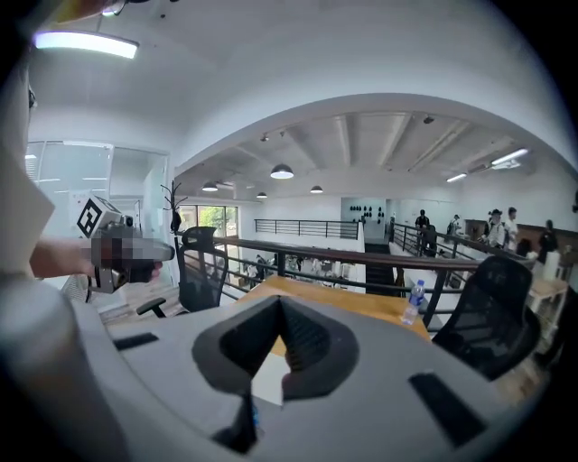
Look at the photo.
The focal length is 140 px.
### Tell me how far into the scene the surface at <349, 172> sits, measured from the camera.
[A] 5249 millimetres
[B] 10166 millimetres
A

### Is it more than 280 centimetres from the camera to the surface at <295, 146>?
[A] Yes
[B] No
A

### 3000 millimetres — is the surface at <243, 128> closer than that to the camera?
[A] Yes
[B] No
A

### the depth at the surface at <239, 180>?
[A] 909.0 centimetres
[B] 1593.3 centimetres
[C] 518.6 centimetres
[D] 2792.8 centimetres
C

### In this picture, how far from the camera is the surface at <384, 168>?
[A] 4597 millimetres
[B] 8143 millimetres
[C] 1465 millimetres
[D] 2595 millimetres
A

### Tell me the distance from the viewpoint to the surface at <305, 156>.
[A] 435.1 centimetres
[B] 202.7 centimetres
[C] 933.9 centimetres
A

